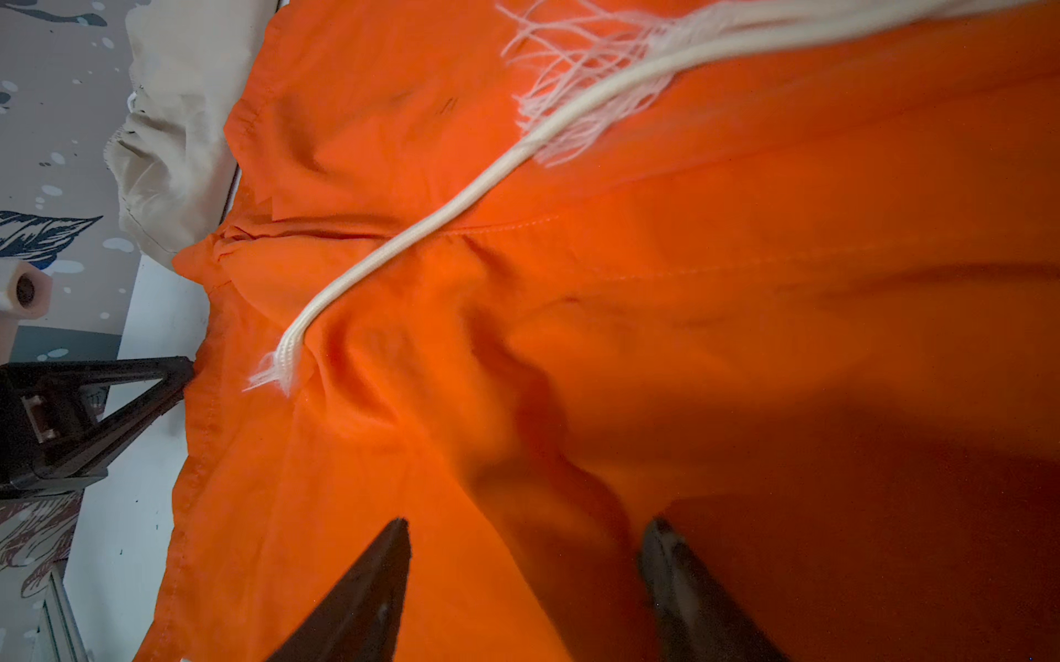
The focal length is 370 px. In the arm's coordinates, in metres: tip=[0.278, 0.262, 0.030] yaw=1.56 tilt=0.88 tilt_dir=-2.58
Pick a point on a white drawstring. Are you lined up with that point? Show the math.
White drawstring: at (848, 23)
Spot straight below the gripper: (531, 534)
Gap right in the image ~ 0.080 m
Gap up in the image ~ 0.099 m
Image right, in the arm's axes = (cos(yaw), sin(yaw)) = (cos(1.56), sin(1.56)) = (0.011, 1.000)
Image up, in the arm's axes = (-sin(yaw), cos(yaw)) = (-1.000, 0.011)
Move = gap right * image right + gap up * image up = 0.080 * (0.011, 1.000) + 0.099 * (-1.000, 0.011) = (-0.098, 0.081) m
Goal = tip + move = (0.278, 0.262) + (-0.098, 0.081) = (0.180, 0.343) m
Length of the move = sqrt((-0.098)**2 + 0.081**2) = 0.127 m
Lined up (within 0.02 m)? 0.127 >= 0.02, so no
